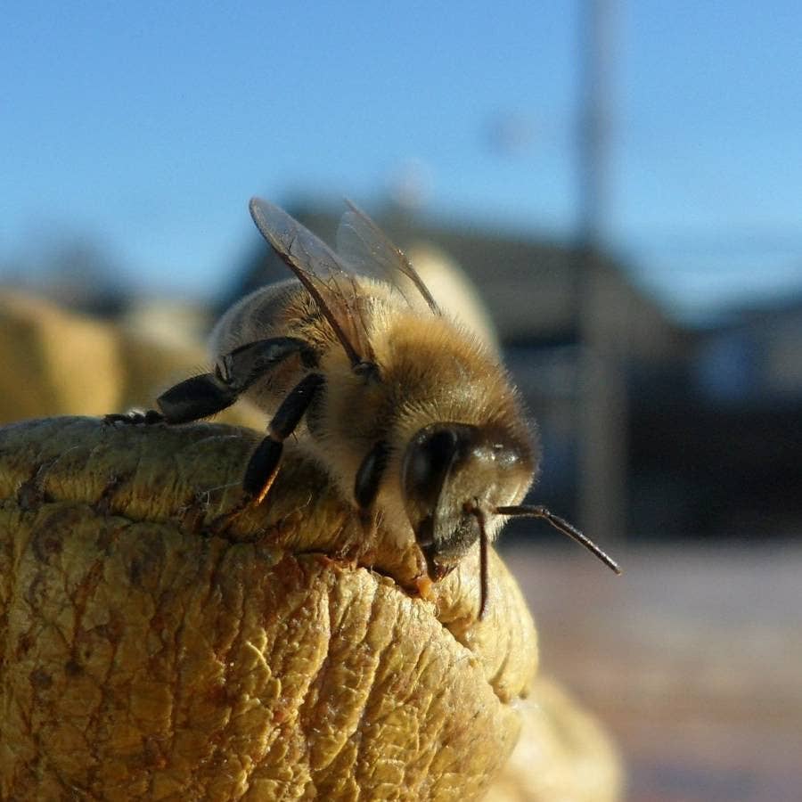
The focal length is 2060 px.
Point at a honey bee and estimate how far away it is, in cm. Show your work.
Position in the image: (374, 394)
Endpoints: (249, 205), (617, 572)
Span in the image = √((617 − 249)² + (572 − 205)²) = 520 px
Physical span ≈ 1.4 cm
Depth = focal length × physical span ÷ span in the image = 2060 × 1.4 ÷ 520 = 5.5 cm
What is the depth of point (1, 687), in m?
0.05
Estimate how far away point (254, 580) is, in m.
0.05
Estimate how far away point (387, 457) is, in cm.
5.4
